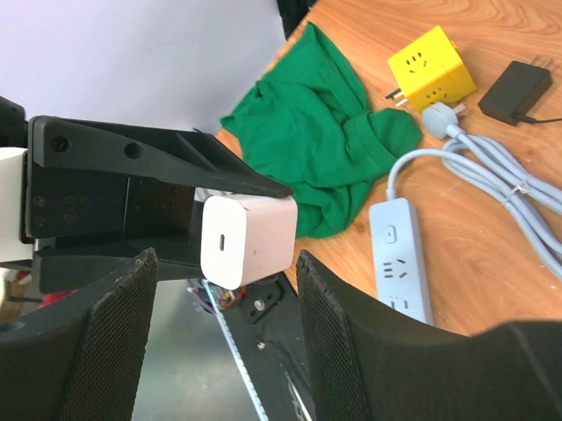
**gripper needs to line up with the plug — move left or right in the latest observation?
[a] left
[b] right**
b

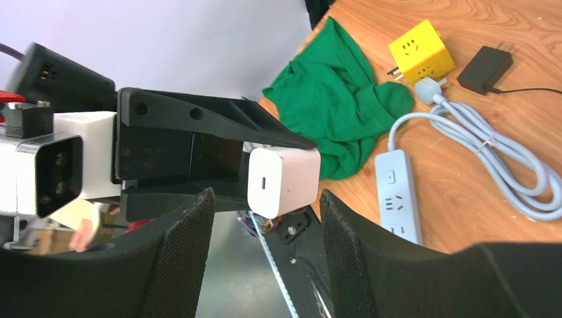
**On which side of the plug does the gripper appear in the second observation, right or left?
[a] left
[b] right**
a

